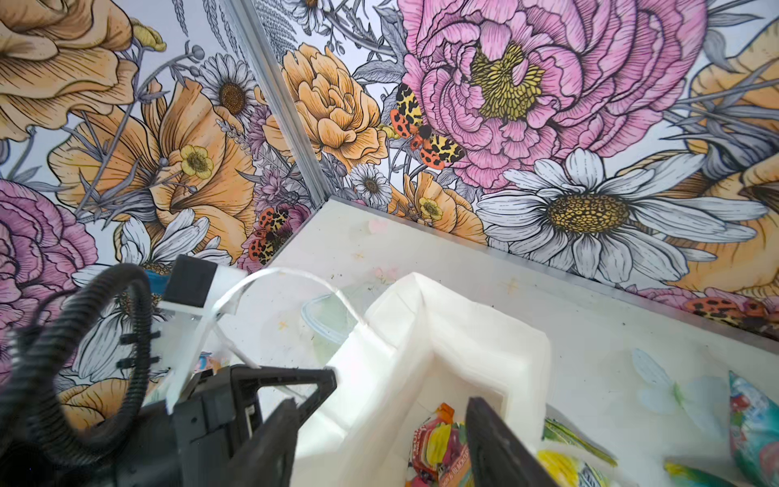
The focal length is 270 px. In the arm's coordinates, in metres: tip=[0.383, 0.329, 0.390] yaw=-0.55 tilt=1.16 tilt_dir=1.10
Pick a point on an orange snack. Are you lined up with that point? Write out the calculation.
Orange snack: pixel (438, 442)
Where the gripper would land, going straight down: (429, 471)
Offset right in the picture ≈ 0.015 m
Offset up in the picture ≈ 0.025 m
Picture right, in the arm's axes = (cos(yaw), sin(yaw)) = (cos(-0.55), sin(-0.55)) = (0.853, -0.523)
Picture up, in the arm's axes = (-sin(yaw), cos(yaw)) = (0.523, 0.853)
Move = offset right × picture right + offset up × picture up = 0.015 × (0.853, -0.523) + 0.025 × (0.523, 0.853) = (0.026, 0.013) m
Target = tip + move = (0.383, 0.329) + (0.026, 0.013) = (0.409, 0.342) m
Distance to move = √(0.026² + 0.013²) = 0.029 m
Lined up (within 0.02 m)? 0.029 ≥ 0.02, so no
